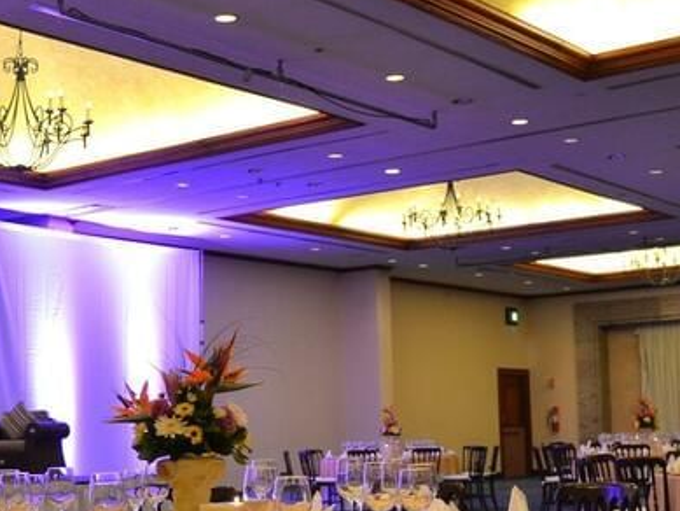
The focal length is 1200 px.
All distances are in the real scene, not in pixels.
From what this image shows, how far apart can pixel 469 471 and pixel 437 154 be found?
19.0 ft

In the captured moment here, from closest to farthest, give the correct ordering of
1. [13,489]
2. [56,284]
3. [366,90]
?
[13,489] → [366,90] → [56,284]

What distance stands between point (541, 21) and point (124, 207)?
6.37m

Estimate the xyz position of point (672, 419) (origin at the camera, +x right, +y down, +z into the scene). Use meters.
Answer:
(6.10, 3.01, 22.26)

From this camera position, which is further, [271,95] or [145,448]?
[271,95]

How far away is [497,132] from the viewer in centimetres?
1053

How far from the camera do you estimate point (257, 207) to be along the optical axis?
13.7 meters

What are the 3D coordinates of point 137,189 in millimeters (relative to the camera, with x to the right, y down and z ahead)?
(-2129, -686, 12571)

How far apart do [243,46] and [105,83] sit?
358 centimetres

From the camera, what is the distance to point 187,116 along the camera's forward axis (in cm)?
1151

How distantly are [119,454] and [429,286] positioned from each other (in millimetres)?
7214

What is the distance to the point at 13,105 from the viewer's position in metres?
10.3

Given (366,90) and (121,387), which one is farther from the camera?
(121,387)

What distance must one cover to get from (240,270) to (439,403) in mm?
5163

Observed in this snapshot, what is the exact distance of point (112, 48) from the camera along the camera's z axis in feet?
26.7

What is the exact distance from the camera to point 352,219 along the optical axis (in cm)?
1647

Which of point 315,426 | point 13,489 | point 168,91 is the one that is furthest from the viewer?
point 315,426

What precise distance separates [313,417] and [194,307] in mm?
3213

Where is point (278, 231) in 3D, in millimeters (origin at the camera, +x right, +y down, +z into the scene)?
(-790, -300, 15450)

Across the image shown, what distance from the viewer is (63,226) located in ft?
47.8

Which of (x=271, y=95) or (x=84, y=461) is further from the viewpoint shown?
(x=84, y=461)

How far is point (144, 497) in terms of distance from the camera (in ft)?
11.1

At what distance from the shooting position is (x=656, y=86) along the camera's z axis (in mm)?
9233
